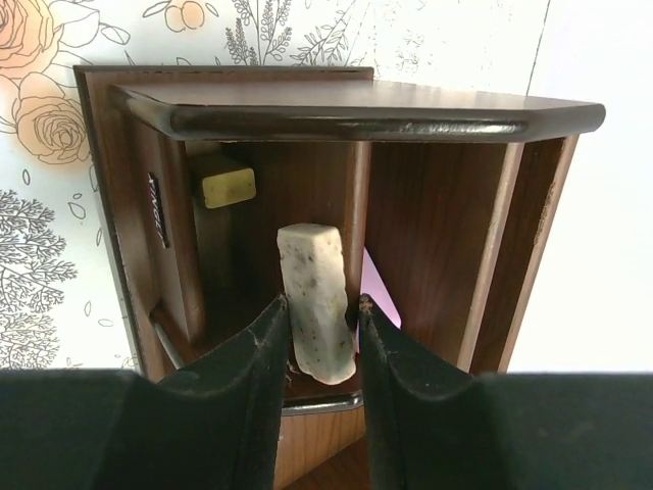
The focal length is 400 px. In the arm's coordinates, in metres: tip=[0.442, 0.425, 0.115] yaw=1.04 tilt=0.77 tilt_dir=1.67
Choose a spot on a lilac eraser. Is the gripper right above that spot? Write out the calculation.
Lilac eraser: at (372, 276)
Going straight down, the gripper lands at: (274, 266)
Gap right in the image ≈ 0.028 m
Gap up in the image ≈ -0.001 m
Image right, in the arm's axes = (cos(yaw), sin(yaw)) = (cos(1.04), sin(1.04)) = (0.506, 0.862)
Image up, in the arm's axes = (-sin(yaw), cos(yaw)) = (-0.862, 0.506)
Move = gap right × image right + gap up × image up = 0.028 × (0.506, 0.862) + (-0.001) × (-0.862, 0.506) = (0.015, 0.024) m
New position = tip + move = (0.442, 0.425) + (0.015, 0.024) = (0.457, 0.449) m
Length of the move = √(0.015² + 0.024²) = 0.028 m
Lined up (within 0.02 m)? 0.028 ≥ 0.02, so no
